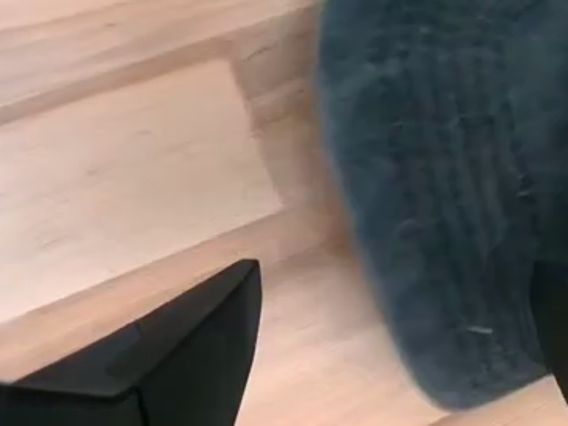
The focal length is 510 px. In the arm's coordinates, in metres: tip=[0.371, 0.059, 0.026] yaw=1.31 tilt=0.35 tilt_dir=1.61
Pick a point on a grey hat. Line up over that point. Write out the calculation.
Grey hat: at (500, 14)
Going straight down, the gripper lands at: (359, 246)
Offset right in the picture ≈ 0.037 m
Offset up in the picture ≈ 0.060 m
Picture right, in the arm's axes = (cos(yaw), sin(yaw)) = (cos(1.31), sin(1.31)) = (0.258, 0.966)
Picture up, in the arm's axes = (-sin(yaw), cos(yaw)) = (-0.966, 0.258)
Move = offset right * picture right + offset up * picture up = 0.037 * (0.258, 0.966) + 0.060 * (-0.966, 0.258) = (-0.048, 0.051) m
Goal = tip + move = (0.371, 0.059) + (-0.048, 0.051) = (0.323, 0.110) m
Distance to move = sqrt((-0.048)^2 + 0.051^2) = 0.070 m
Lined up before moving (within 0.02 m)? 0.070 >= 0.02, so no
